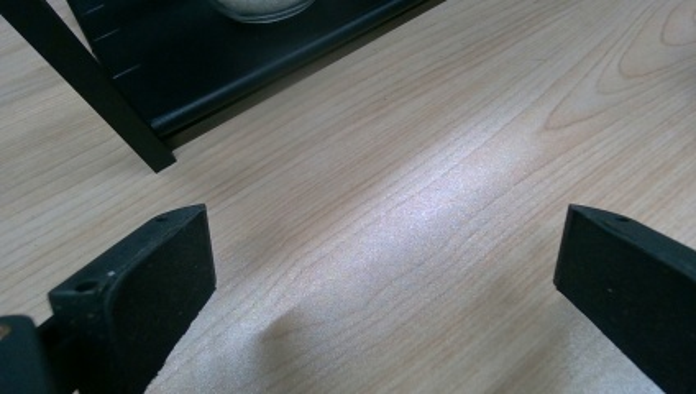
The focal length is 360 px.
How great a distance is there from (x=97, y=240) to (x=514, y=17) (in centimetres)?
21.5

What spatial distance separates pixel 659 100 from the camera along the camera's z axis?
137 mm

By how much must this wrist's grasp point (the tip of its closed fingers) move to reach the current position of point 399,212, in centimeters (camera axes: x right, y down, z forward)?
(0.8, -0.1, 1.3)

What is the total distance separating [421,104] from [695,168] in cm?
9.7

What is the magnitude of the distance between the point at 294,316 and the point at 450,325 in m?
0.046

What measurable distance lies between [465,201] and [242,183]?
85mm

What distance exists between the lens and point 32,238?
140mm

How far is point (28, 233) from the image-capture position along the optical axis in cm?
14.2

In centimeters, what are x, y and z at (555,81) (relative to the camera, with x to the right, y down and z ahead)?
(8.9, -4.9, 15.0)

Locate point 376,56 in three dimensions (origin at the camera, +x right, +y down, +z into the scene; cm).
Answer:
(1.5, -6.9, 17.6)

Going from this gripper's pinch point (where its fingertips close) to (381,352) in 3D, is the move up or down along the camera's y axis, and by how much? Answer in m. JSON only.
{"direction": "down", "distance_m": 0.037}

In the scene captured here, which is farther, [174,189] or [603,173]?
[174,189]

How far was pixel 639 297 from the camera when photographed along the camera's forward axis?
0.065 meters

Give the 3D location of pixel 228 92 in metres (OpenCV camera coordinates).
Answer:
(-0.052, -0.046, 0.157)

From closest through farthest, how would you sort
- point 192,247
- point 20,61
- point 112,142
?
point 192,247 < point 112,142 < point 20,61

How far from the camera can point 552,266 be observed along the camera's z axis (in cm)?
10.7

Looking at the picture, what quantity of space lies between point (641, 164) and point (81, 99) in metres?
0.259

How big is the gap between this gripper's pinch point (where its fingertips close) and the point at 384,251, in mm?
13

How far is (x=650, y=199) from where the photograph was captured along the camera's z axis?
115 millimetres

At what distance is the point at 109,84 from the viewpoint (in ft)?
0.390

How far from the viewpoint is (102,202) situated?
146mm

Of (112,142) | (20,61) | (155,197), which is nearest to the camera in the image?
(155,197)

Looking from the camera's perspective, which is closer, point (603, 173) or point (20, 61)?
point (603, 173)

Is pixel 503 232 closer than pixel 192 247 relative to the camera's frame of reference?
No

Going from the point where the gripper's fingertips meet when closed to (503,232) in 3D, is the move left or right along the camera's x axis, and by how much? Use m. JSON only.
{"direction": "right", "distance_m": 0.040}

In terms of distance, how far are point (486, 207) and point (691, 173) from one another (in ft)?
0.225

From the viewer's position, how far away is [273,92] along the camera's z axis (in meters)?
0.171
